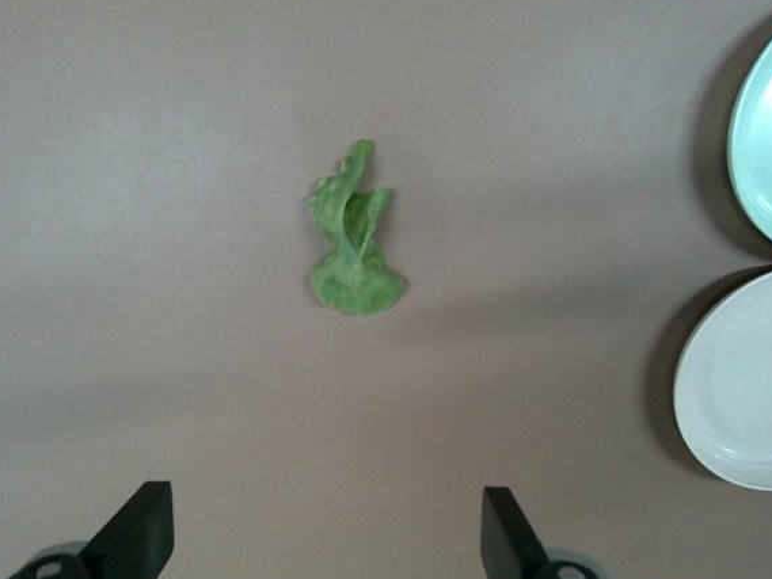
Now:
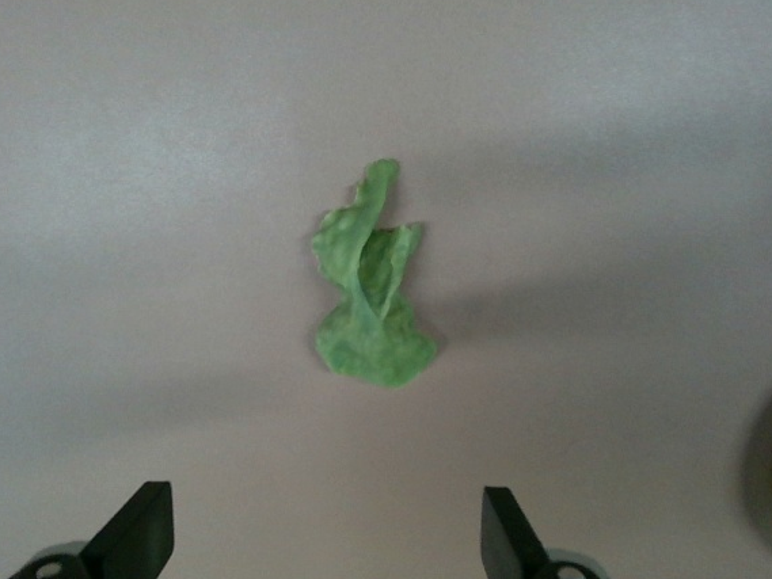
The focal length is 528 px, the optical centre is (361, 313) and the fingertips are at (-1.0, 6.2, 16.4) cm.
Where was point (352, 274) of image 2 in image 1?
[338, 222]
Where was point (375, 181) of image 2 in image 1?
[356, 156]
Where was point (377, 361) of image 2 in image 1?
[357, 290]
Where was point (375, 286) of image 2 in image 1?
[356, 233]
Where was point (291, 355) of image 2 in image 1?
[290, 294]
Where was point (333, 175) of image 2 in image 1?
[325, 151]
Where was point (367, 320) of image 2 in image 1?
[349, 257]
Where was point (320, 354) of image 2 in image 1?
[314, 290]
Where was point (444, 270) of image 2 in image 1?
[409, 227]
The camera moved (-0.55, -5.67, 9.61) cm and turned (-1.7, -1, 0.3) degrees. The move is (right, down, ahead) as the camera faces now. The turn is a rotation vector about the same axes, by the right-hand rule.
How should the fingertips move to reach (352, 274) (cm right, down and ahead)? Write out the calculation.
Same point in image 1: (338, 222)
Lens distortion: small
Corrected for the turn = (338, 222) rotated by (1.7, 1, -0.3) degrees = (347, 206)
Parallax in y = 206 - 274 = -68 px
Pixels from centre = 206 - 313 = -107 px
Depth = (focal length * move down - pixels from centre * move ahead) / parallax = (528 * (-5.67) - (-107) * 9.61) / (-68) = (-2993.76 - (-1028.27)) / (-68) = -1965.49 / (-68) = 28.9 cm
Right of the camera = (x - centre x) * depth / focal length = (352 - 361) * 28.9 / 528 = -0.5 cm
Down from the camera = (y - centre y) * depth / focal length = (274 - 313) * 28.9 / 528 = -2.1 cm
From the fingertips = (right, down, depth) - fingertips = (-0.5, -2.1, 28.9) - (-1.0, 6.2, 16.4) = (0.5, -8.3, 12.5) cm
If I closed now, would that point be between the fingertips? no
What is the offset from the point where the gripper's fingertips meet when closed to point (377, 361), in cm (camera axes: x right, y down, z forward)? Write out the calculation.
Same point in image 1: (357, 290)
Lens distortion: small
Corrected for the turn = (357, 290) rotated by (1.7, 1, -0.3) degrees = (366, 274)
Parallax in y = 274 - 361 = -87 px
Pixels from centre = 274 - 313 = -39 px
Depth = (focal length * move down - pixels from centre * move ahead) / parallax = (528 * (-5.67) - (-39) * 9.61) / (-87) = (-2993.76 - (-374.79)) / (-87) = -2618.97 / (-87) = 30.1 cm
Right of the camera = (x - centre x) * depth / focal length = (377 - 361) * 30.1 / 528 = 0.9 cm
Down from the camera = (y - centre y) * depth / focal length = (361 - 313) * 30.1 / 528 = 2.7 cm
From the fingertips = (right, down, depth) - fingertips = (0.9, 2.7, 30.1) - (-1.0, 6.2, 16.4) = (1.9, -3.5, 13.7) cm
If I closed now, would that point be between the fingertips? no
